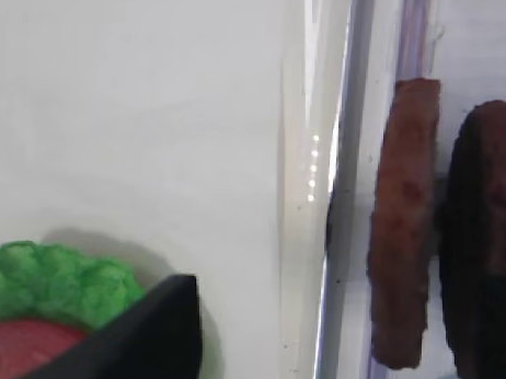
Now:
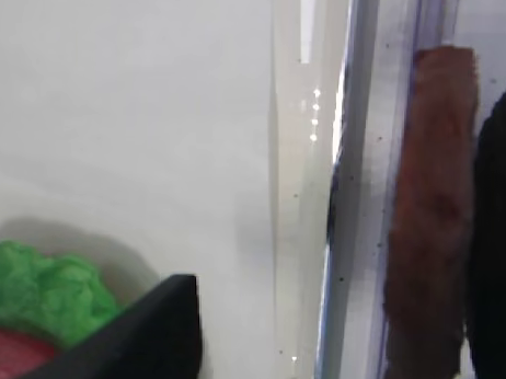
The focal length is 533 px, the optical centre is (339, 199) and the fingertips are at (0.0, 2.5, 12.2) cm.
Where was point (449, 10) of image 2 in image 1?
[427, 53]
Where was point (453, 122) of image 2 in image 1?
[419, 130]
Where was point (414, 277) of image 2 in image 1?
[388, 245]
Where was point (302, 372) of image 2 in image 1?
[304, 366]
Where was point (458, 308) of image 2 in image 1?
[422, 269]
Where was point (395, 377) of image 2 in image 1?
[380, 337]
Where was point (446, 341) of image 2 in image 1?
[413, 295]
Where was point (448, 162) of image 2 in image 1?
[415, 158]
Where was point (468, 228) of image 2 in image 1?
[429, 208]
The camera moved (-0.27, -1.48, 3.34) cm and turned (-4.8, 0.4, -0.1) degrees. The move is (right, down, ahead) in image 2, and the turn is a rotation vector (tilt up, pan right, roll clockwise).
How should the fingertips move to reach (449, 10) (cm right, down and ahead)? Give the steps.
Same point in image 1: (427, 53)
Lens distortion: small
With the camera's turn undone = (427, 53) rotated by (4.8, -0.4, 0.1) degrees = (426, 4)
Parallax in x = 426 - 449 = -23 px
Pixels from centre = 426 - 339 = 87 px
Depth = (focal length * move right - pixels from centre * move ahead) / parallax = (533 * (-0.27) - 87 * 3.34) / (-23) = (-143.91 - 290.58) / (-23) = -434.49 / (-23) = 18.9 cm
Right of the camera = (x - centre x) * depth / focal length = (449 - 339) * 18.9 / 533 = 3.9 cm
Down from the camera = (y - centre y) * depth / focal length = (10 - 199) * 18.9 / 533 = -6.7 cm
From the fingertips = (right, down, depth) - fingertips = (3.9, -6.7, 18.9) - (0.0, 2.5, 12.2) = (3.9, -9.2, 6.7) cm
If I closed now, would that point be between the fingertips? no
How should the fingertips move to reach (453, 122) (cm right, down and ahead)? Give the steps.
Same point in image 1: (419, 130)
Lens distortion: small
With the camera's turn undone = (419, 130) rotated by (4.8, -0.4, 0.1) degrees = (416, 84)
Parallax in y = 84 - 122 = -38 px
Pixels from centre = 84 - 199 = -115 px
Depth = (focal length * move down - pixels from centre * move ahead) / parallax = (533 * (-1.48) - (-115) * 3.34) / (-38) = (-788.84 - (-384.1)) / (-38) = -404.74 / (-38) = 10.7 cm
Right of the camera = (x - centre x) * depth / focal length = (453 - 339) * 10.7 / 533 = 2.3 cm
Down from the camera = (y - centre y) * depth / focal length = (122 - 199) * 10.7 / 533 = -1.5 cm
From the fingertips = (right, down, depth) - fingertips = (2.3, -1.5, 10.7) - (0.0, 2.5, 12.2) = (2.3, -4.0, -1.5) cm
If I closed now, would that point be between the fingertips? no
